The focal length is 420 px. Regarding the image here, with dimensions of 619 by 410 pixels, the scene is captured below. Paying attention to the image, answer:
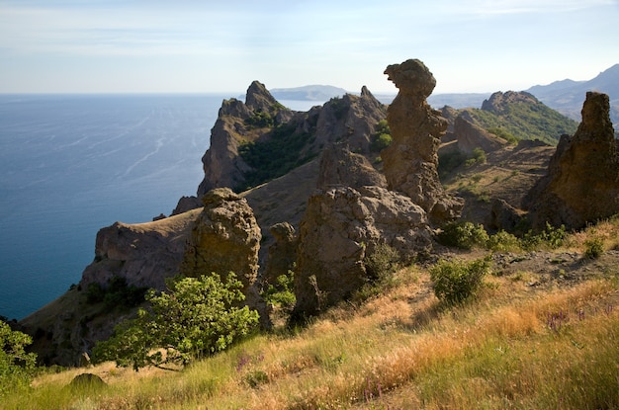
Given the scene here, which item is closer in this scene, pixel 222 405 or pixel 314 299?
pixel 222 405

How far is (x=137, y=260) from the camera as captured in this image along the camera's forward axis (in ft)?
114

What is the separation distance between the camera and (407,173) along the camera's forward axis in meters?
20.6

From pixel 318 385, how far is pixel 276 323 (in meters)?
6.64

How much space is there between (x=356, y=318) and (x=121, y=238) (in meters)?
31.2

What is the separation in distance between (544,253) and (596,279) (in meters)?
3.46

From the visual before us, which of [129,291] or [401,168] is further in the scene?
[129,291]

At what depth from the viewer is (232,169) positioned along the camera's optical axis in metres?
65.0

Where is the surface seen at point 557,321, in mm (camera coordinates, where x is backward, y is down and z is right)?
(-5480, 1505, 3195)

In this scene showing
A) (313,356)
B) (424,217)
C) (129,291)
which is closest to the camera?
(313,356)

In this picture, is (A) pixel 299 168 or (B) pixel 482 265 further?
(A) pixel 299 168

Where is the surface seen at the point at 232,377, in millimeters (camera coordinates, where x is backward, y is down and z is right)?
(-6375, 2597, -1150)

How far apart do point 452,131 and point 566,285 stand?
53558 millimetres

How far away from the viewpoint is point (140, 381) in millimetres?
7426

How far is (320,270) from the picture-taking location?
1188cm

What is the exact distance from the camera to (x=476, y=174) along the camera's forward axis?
39.3m

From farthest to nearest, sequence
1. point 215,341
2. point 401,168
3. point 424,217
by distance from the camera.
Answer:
point 401,168
point 424,217
point 215,341

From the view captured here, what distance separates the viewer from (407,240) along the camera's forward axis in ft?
45.0

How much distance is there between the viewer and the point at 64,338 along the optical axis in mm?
27031

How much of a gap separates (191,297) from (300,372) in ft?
8.50

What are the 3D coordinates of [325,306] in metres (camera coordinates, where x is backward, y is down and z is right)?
(-11.42, 2.74, 0.44)

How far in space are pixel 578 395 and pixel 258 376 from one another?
433cm

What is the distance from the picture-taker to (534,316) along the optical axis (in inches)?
238
